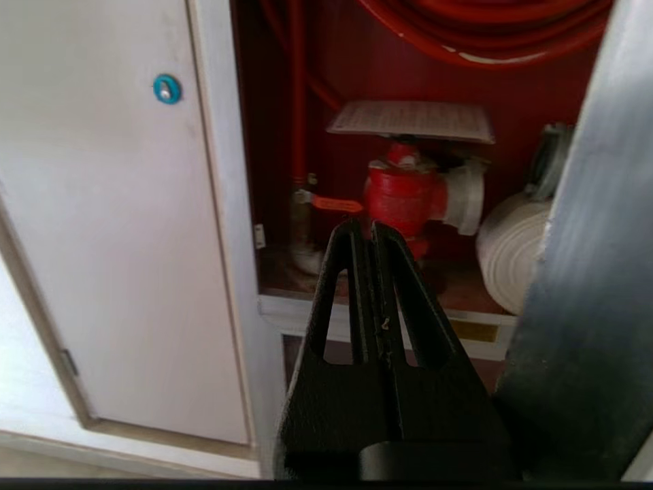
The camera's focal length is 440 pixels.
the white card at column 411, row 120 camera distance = 56.3 cm.
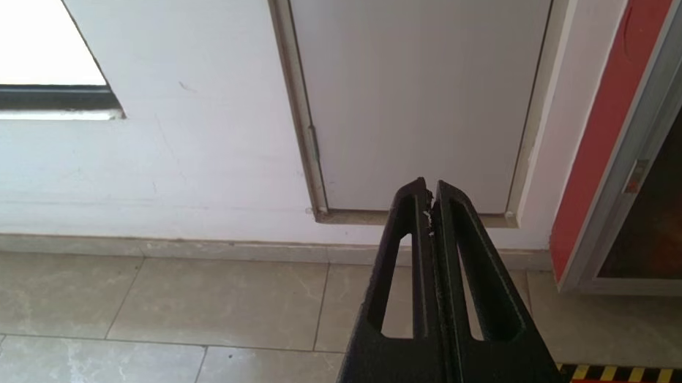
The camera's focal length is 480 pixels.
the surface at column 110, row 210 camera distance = 144.5 cm.
